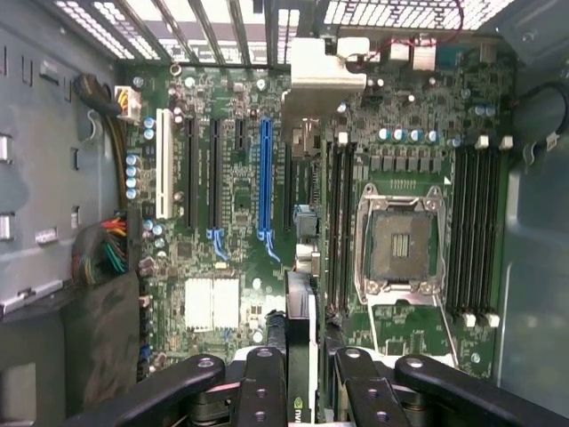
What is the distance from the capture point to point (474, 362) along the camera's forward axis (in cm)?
30.8

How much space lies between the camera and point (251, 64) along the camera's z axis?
277mm

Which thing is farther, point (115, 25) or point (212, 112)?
point (212, 112)

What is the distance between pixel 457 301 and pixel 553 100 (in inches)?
6.71

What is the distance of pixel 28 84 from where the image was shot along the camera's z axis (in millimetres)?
185

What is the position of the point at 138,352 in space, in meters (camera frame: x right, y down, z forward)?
(-0.115, 0.107, 0.275)

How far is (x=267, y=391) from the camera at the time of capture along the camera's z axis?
0.275 ft

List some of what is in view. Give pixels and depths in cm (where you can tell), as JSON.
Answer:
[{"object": "gpu", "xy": [300, 311]}, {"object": "motherboard", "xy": [230, 267], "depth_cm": 29.5}]

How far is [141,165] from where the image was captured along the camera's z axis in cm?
28.7

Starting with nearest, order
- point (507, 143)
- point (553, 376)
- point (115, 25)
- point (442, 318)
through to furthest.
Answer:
point (115, 25)
point (553, 376)
point (507, 143)
point (442, 318)

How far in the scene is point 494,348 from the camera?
30.6 centimetres

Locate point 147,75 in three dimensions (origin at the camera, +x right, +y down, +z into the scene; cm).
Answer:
(-11.1, -11.6, 28.2)

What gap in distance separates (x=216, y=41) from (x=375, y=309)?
244mm

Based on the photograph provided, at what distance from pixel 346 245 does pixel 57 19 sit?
0.250 m

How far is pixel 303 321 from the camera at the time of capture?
133 millimetres

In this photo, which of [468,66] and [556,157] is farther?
[468,66]

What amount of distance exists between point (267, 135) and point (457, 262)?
19.3 cm

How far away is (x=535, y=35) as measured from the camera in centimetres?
21.9
